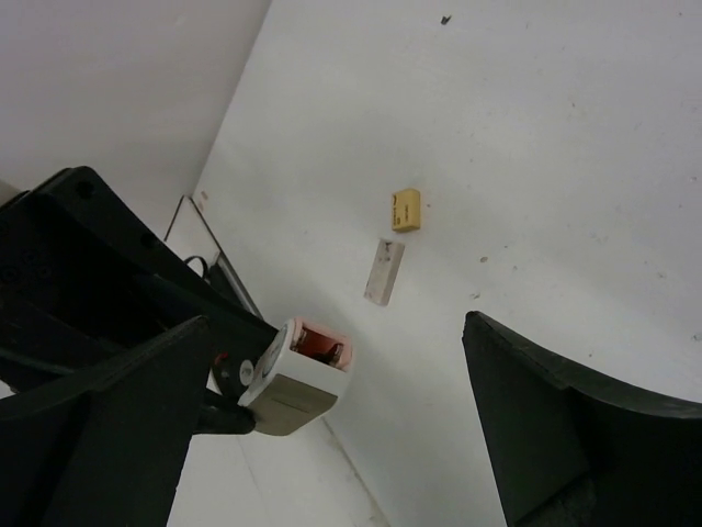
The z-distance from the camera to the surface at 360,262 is 39.8 cm.
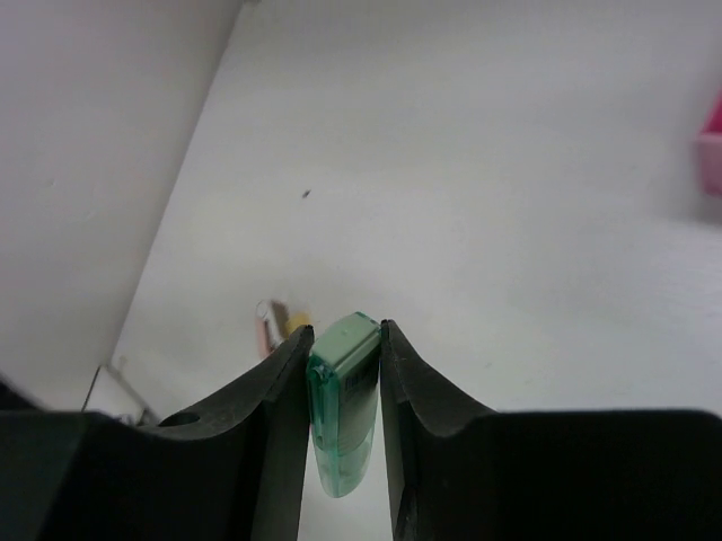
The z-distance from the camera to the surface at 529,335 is 32.8 cm.
